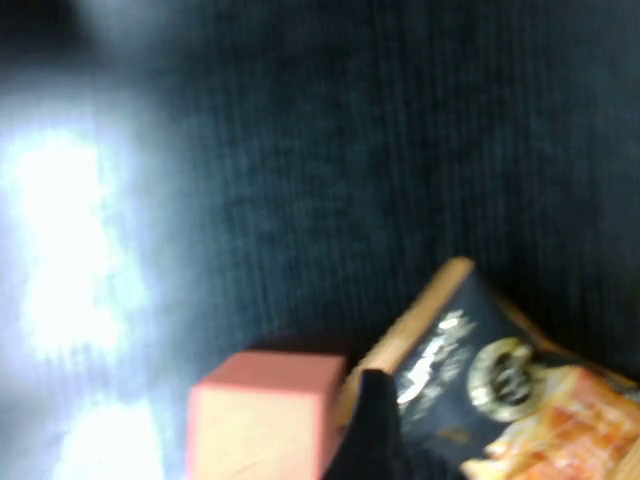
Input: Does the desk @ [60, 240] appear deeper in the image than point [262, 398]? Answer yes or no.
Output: Yes.
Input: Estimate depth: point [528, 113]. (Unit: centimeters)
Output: The camera is 19.3 centimeters from point [528, 113].
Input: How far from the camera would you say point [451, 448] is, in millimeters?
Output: Roughly 177 millimeters.
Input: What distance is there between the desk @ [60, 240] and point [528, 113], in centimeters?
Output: It's about 17.1 centimeters.
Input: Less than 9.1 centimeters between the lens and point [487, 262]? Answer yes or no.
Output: No.
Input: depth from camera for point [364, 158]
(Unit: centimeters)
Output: Approximately 20.3 centimeters.
